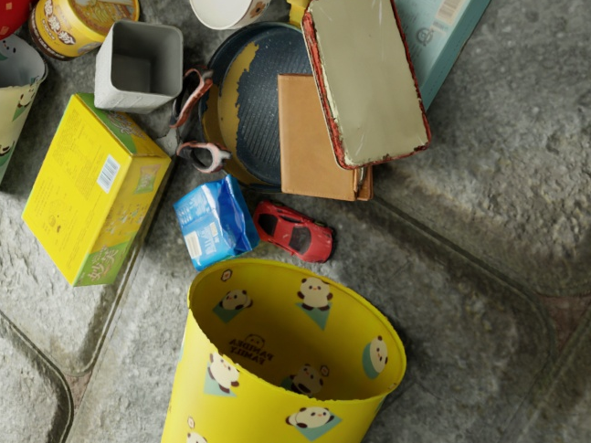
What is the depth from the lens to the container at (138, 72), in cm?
104.7
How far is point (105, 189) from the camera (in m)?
1.075
